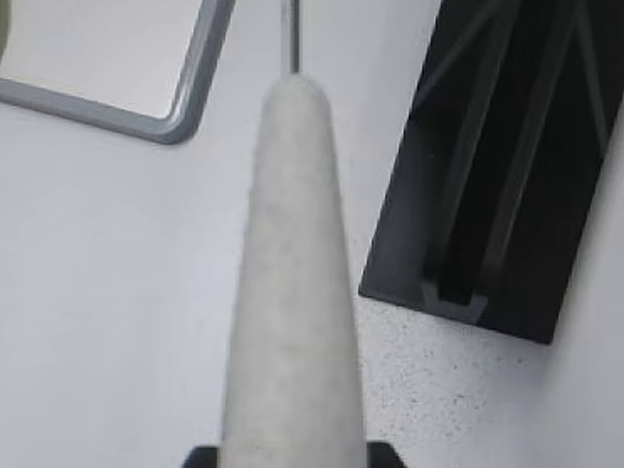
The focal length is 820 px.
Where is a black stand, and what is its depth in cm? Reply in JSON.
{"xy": [532, 44], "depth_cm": 21.1}
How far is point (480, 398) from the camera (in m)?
0.331
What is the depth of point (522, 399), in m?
0.328
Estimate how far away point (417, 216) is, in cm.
33.4
